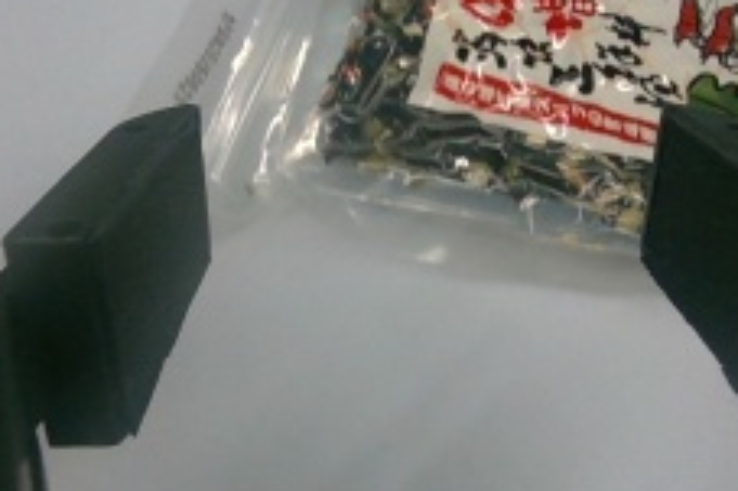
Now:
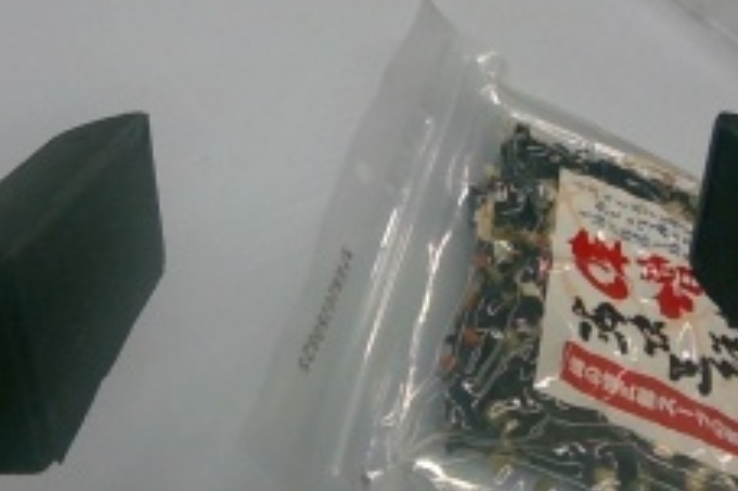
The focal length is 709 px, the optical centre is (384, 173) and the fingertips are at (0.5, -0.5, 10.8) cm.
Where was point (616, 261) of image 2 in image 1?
out of view
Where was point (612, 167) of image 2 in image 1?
out of view
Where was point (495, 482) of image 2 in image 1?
[373, 180]
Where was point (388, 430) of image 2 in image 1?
[269, 148]
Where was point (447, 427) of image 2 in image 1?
[325, 142]
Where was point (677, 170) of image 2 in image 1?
out of view
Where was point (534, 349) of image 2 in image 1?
[413, 75]
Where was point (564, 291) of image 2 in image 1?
[446, 26]
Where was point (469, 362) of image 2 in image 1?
[349, 92]
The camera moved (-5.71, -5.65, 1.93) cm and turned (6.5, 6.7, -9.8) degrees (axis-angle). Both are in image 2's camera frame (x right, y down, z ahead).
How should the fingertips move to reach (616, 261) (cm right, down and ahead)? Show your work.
Same point in image 1: out of view, so can't triangulate
Depth ~ 23.8 cm
Right of the camera = (x - centre x) * depth / focal length = (616 - 384) * 23.8 / 709 = 7.8 cm
Down from the camera = (y - centre y) * depth / focal length = (261 - 173) * 23.8 / 709 = 3.0 cm
Offset = (right, down, depth) - fingertips = (7.8, 3.0, 23.8) - (0.5, -0.5, 10.8) = (7.3, 3.5, 13.0) cm
Between the fingers? no
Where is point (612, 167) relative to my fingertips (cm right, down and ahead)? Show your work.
Same point in image 1: out of view, so can't triangulate
Depth ~ 27.3 cm
Right of the camera = (x - centre x) * depth / focal length = (612 - 384) * 27.3 / 709 = 8.8 cm
Down from the camera = (y - centre y) * depth / focal length = (167 - 173) * 27.3 / 709 = -0.2 cm
Offset = (right, down, depth) - fingertips = (8.8, -0.2, 27.3) - (0.5, -0.5, 10.8) = (8.3, 0.3, 16.5) cm
Between the fingers? no
